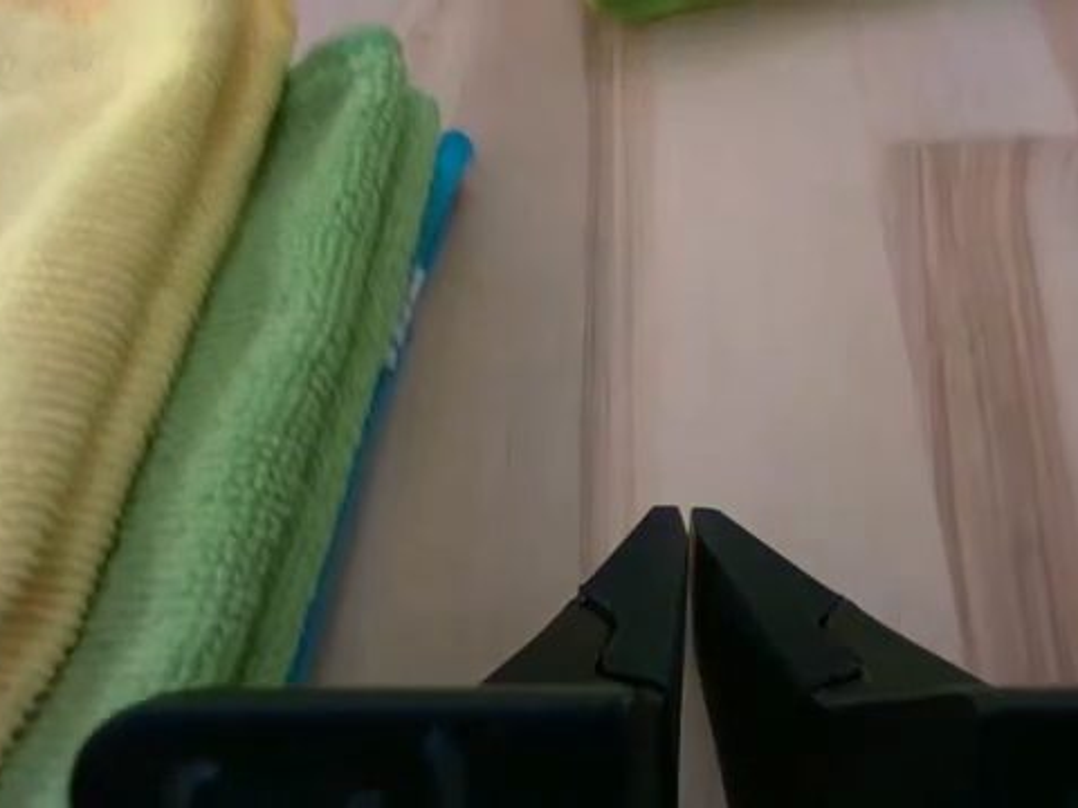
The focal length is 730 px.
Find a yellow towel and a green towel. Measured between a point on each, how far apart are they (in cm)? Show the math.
Yellow towel: pixel (86, 104), depth: about 9.5 cm
Green towel: pixel (232, 508), depth: about 8.0 cm
Difference in the image plane: about 5.8 cm
Depth difference = 9.5 - 8.0 = 1.5 cm
Distance = sqrt(difference in the image plane^2 + depth difference^2) = sqrt(5.8^2 + 1.5^2) = 6.0 cm
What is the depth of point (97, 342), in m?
0.080
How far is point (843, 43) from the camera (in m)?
0.156
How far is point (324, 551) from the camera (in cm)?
9.3
